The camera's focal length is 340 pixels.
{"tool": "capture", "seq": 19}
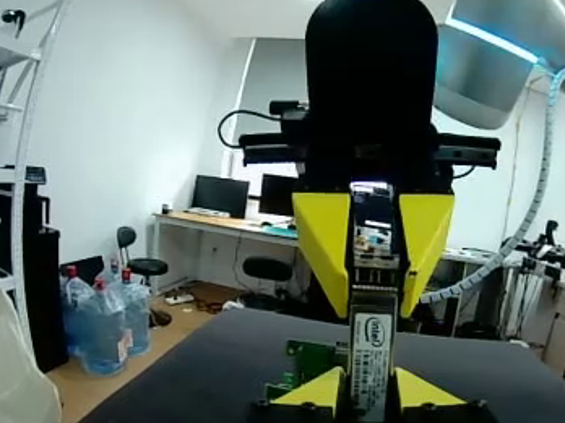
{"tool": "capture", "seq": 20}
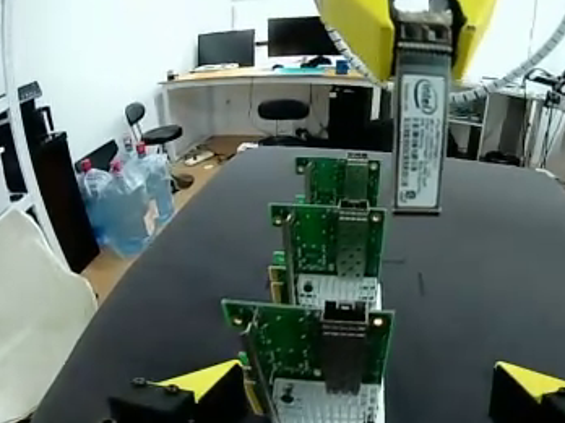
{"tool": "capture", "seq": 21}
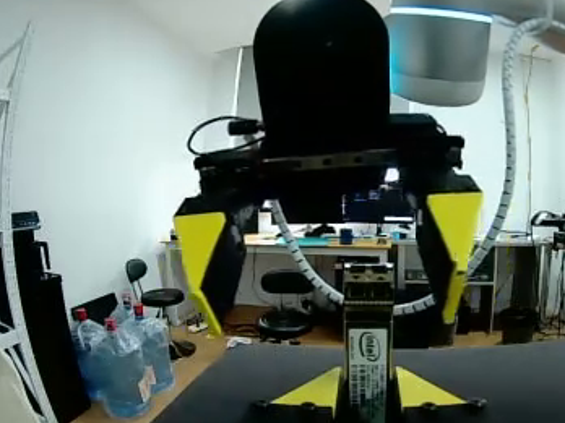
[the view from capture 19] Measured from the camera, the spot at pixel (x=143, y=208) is 272 cm away.
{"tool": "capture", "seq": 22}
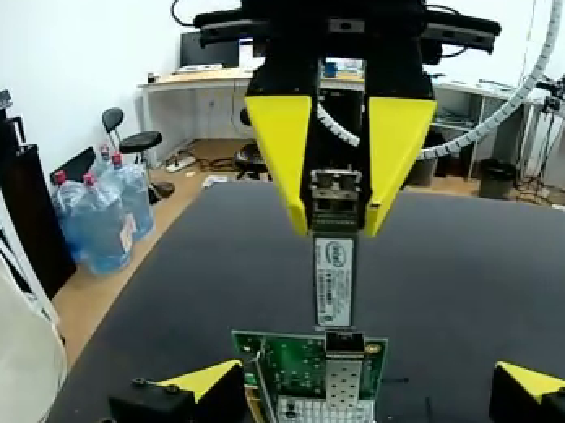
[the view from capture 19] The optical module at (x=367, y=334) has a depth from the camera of 10 cm.
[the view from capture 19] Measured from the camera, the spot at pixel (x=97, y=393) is 134 cm away.
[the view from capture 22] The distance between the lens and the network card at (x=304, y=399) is 15 cm.
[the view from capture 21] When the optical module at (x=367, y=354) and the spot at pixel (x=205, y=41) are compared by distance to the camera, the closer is the optical module at (x=367, y=354).
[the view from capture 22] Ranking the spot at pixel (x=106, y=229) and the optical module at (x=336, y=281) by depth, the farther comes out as the spot at pixel (x=106, y=229).
